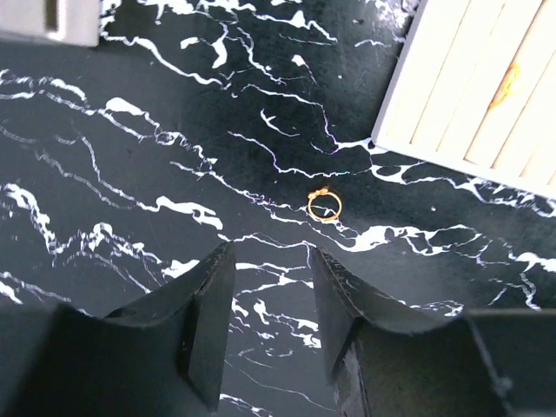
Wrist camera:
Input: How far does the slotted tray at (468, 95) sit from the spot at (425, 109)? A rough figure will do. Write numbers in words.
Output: two centimetres
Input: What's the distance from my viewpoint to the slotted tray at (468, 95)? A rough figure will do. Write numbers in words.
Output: eighteen centimetres
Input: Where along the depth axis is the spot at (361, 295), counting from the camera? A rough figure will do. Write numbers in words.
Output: nine centimetres
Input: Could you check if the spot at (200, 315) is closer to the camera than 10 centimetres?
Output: yes
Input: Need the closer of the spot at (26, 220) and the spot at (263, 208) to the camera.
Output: the spot at (263, 208)
